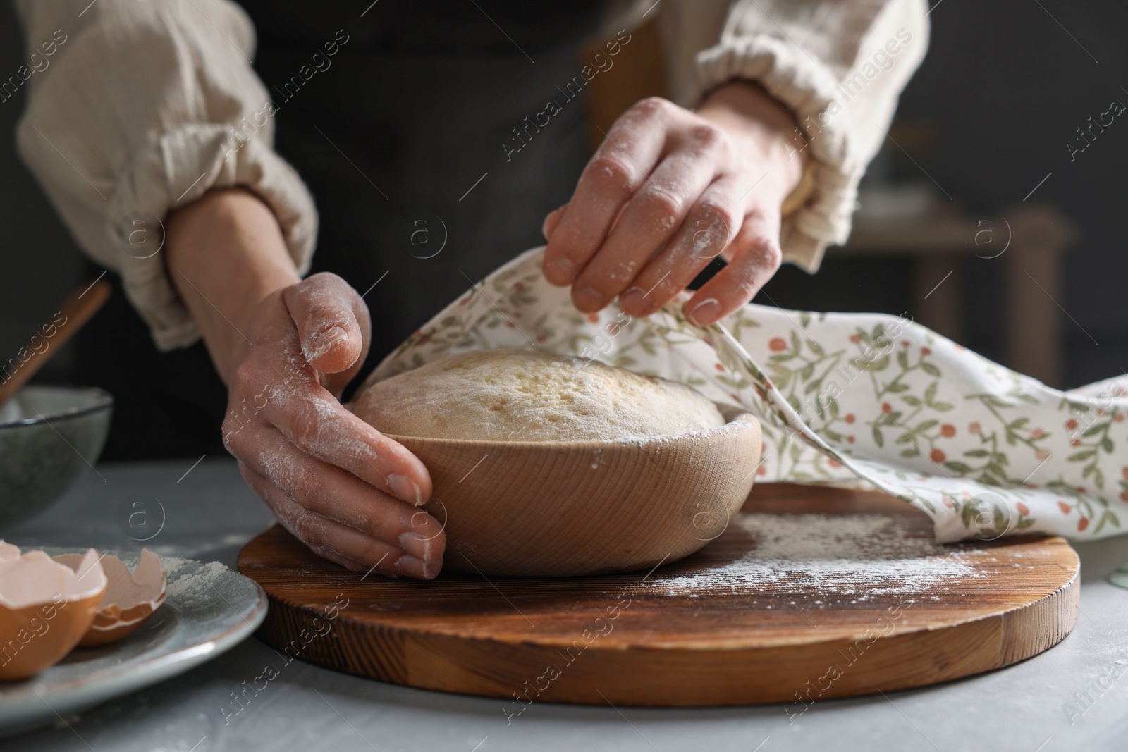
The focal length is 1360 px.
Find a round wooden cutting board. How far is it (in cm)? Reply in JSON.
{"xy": [696, 614], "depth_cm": 54.2}
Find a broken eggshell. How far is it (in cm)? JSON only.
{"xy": [123, 595], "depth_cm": 53.6}
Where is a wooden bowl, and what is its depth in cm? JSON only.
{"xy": [588, 500], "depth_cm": 56.8}
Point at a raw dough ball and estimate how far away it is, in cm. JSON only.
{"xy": [530, 400], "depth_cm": 61.1}
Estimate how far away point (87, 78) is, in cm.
81.9
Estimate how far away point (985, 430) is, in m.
0.706
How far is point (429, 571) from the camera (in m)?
0.584
